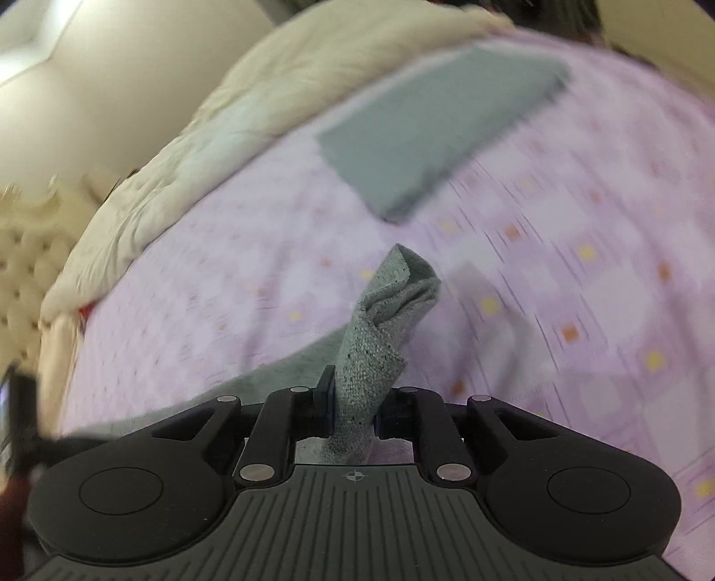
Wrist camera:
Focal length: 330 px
The range from the camera to point (616, 389) is 16.7 cm.
The distance separating point (616, 141) and point (341, 135) is roughly 40.5 cm.
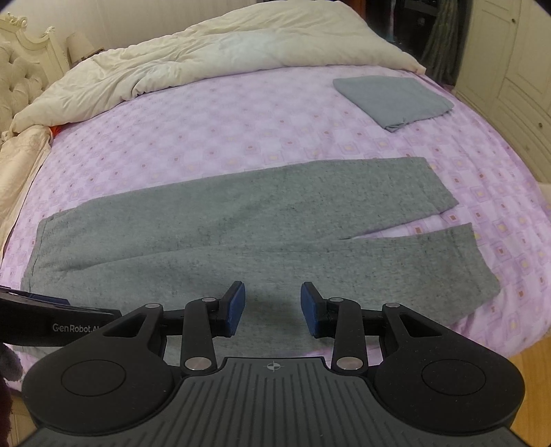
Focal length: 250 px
The range from the camera to point (262, 234) is 34.0 cm.
The distance separating point (246, 253) and point (441, 242) is roughly 26.6 cm.
